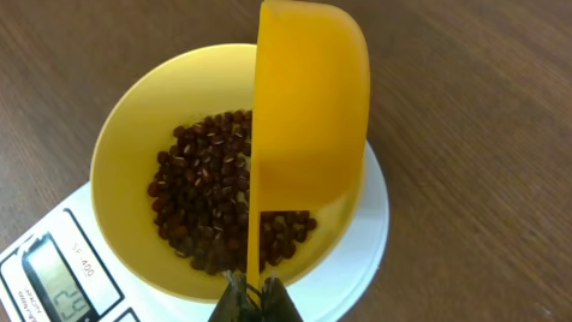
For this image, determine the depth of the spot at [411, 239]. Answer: 23.7 centimeters
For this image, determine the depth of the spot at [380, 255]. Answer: 21.4 centimeters
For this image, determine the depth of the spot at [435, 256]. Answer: 23.4 centimeters
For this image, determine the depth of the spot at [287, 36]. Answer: 10.4 centimeters
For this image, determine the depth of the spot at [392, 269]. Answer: 23.1 centimeters
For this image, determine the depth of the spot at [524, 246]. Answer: 23.5 centimeters
